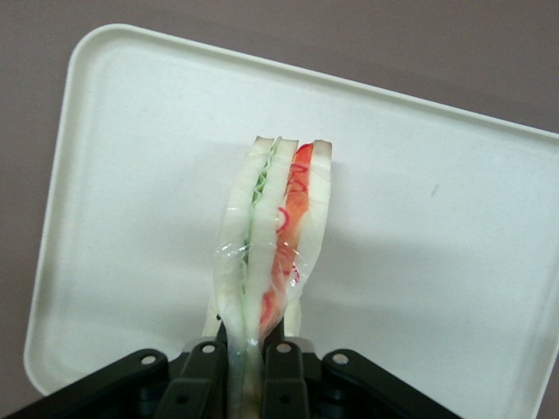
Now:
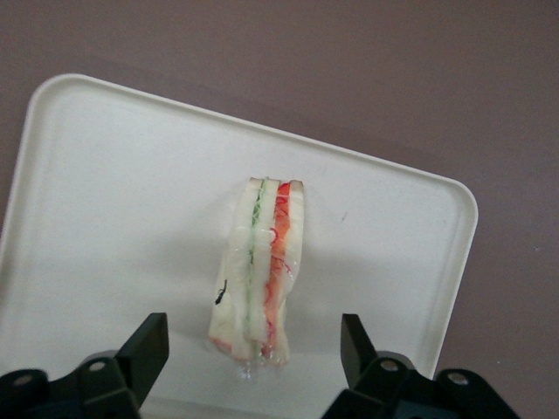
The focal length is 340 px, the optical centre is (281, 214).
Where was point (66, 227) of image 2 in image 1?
[113, 205]
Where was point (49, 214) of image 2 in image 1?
[94, 190]
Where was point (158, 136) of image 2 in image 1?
[213, 97]
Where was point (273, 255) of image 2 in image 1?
moved
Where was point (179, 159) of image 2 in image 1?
[237, 123]
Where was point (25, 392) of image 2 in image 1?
on the gripper
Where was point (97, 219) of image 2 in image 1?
[146, 196]
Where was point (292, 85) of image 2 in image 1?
[371, 29]
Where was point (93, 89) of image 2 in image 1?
[138, 43]
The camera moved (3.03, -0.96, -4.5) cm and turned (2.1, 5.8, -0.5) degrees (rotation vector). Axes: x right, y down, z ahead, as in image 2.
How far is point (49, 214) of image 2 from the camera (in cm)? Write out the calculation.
Same point in image 1: (94, 190)
Lens distortion: small
Corrected for the turn = (94, 190) rotated by (-2.1, -5.8, 0.5) degrees = (47, 199)
Parallax in y = 199 - 214 = -15 px
Pixels from centre = 199 - 214 = -15 px
Depth = (focal length * move down - pixels from centre * move ahead) / parallax = (340 * (-0.96) - (-15) * (-4.5)) / (-15) = (-326.4 - 67.5) / (-15) = -393.9 / (-15) = 26.3 cm
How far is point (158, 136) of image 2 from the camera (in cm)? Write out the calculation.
Same point in image 1: (213, 97)
Lens distortion: small
Corrected for the turn = (213, 97) rotated by (-2.1, -5.8, 0.5) degrees = (178, 107)
Parallax in y = 107 - 136 = -29 px
Pixels from centre = 107 - 214 = -107 px
Depth = (focal length * move down - pixels from centre * move ahead) / parallax = (340 * (-0.96) - (-107) * (-4.5)) / (-29) = (-326.4 - 481.5) / (-29) = -807.9 / (-29) = 27.9 cm
